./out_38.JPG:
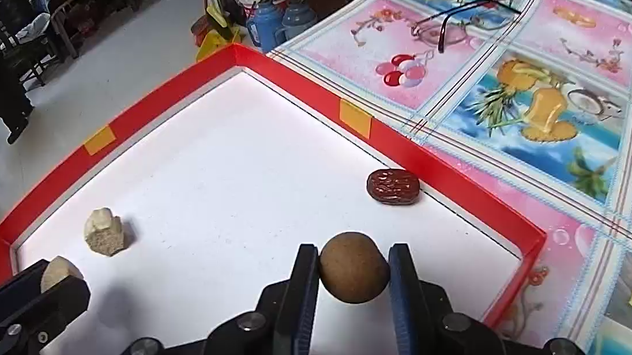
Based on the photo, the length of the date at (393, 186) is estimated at 28 millimeters.
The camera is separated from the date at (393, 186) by 182 millimeters.
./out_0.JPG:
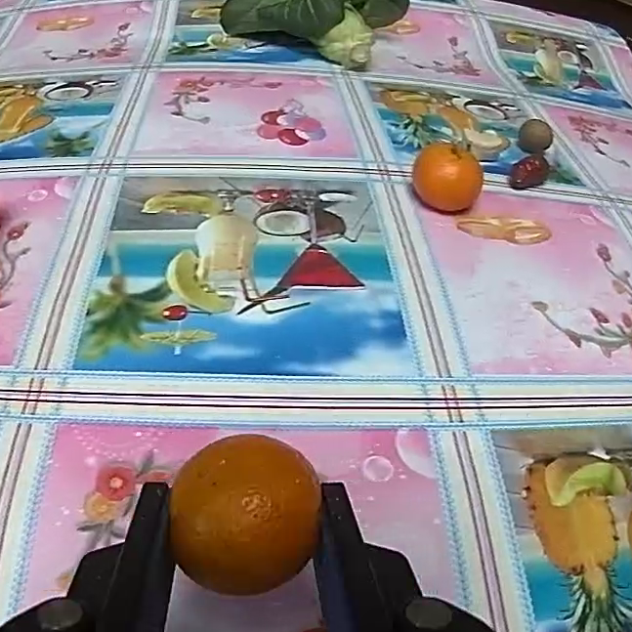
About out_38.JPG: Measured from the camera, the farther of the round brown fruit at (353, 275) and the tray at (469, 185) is the tray.
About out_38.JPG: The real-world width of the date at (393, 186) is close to 19 millimeters.
